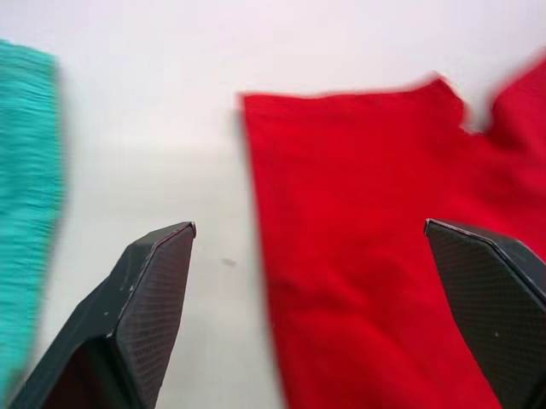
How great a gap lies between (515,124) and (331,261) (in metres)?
0.127

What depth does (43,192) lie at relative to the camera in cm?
14.3

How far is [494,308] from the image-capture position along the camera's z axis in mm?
69

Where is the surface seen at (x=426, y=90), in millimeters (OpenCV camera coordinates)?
(86, -64, 189)

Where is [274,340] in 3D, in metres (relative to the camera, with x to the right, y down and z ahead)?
(0.000, 0.049, 0.120)

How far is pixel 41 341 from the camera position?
0.399 ft

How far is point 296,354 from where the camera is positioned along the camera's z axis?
11.8 cm

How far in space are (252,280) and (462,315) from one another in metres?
0.075

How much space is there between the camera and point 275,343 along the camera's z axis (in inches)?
4.70

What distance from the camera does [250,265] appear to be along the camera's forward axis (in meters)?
0.136

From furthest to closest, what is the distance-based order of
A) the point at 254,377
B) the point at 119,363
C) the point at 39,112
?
the point at 39,112
the point at 254,377
the point at 119,363

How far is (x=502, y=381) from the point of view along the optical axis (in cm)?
6.5

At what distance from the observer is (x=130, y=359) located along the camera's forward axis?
58 mm

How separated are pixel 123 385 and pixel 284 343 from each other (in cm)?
7.0

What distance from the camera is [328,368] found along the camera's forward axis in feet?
0.378

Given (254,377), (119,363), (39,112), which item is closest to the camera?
(119,363)

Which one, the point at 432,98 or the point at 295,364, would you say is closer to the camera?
the point at 295,364

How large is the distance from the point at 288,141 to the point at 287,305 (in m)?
0.082

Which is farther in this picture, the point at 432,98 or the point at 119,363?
the point at 432,98

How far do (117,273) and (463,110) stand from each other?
18.9 cm

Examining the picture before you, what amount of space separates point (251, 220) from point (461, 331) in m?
0.091

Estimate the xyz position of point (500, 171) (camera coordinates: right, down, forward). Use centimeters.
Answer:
(11.0, -1.6, 16.1)

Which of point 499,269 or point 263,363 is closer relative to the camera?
point 499,269
